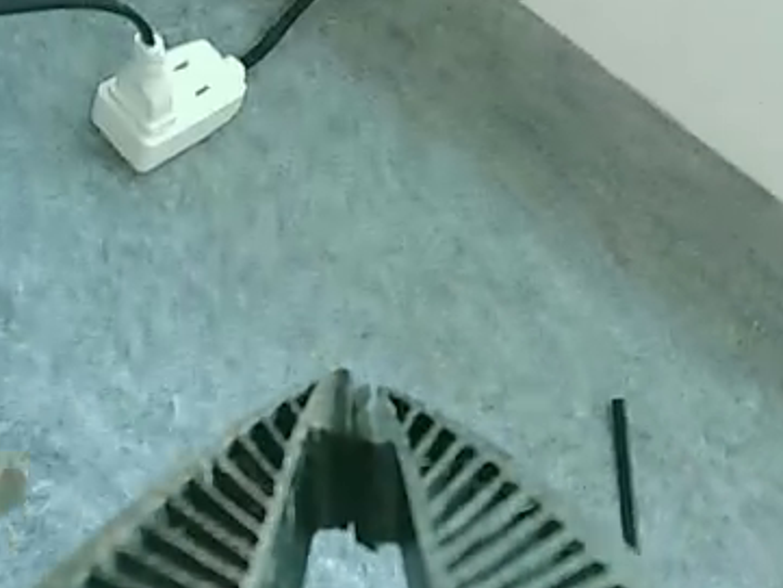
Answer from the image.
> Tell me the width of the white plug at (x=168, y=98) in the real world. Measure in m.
It measures about 0.049m.
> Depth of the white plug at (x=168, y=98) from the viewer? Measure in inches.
13.0in.
